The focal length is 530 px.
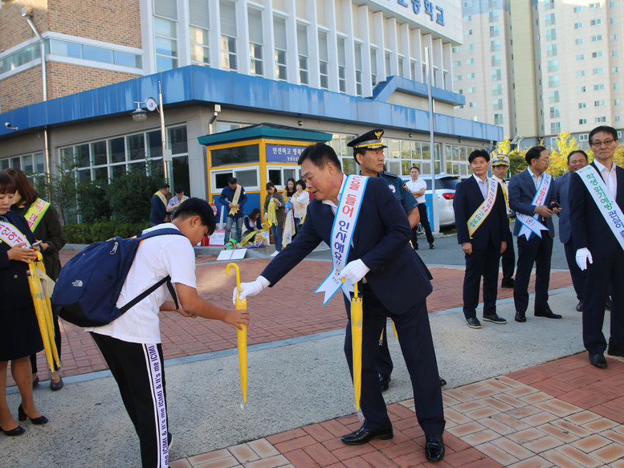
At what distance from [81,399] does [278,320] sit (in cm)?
264

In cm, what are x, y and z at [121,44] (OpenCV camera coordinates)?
(-763, -760, 2053)

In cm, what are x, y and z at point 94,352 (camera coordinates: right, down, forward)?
(-222, 120, 528)

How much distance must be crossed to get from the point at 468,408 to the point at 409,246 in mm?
1270

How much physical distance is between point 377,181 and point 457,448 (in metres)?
1.62

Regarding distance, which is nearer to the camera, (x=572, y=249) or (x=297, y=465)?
(x=297, y=465)

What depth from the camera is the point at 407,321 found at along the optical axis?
308 centimetres

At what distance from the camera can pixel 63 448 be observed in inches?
128

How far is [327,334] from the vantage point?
555cm

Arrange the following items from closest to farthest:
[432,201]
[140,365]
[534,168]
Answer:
[140,365] → [534,168] → [432,201]

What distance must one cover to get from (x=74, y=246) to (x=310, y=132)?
28.4ft

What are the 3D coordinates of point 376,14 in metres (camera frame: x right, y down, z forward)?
(3.74, -12.83, 30.75)

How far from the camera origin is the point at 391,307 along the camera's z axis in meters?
3.01

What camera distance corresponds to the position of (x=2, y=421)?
342 centimetres

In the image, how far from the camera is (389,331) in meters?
5.42

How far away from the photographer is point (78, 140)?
2011 cm

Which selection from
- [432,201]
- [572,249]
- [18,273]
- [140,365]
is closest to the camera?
[140,365]

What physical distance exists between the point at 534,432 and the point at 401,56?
32.6 meters

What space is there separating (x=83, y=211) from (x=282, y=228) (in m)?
8.97

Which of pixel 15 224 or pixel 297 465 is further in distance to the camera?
pixel 15 224

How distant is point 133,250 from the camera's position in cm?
262

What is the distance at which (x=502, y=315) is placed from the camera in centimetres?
620
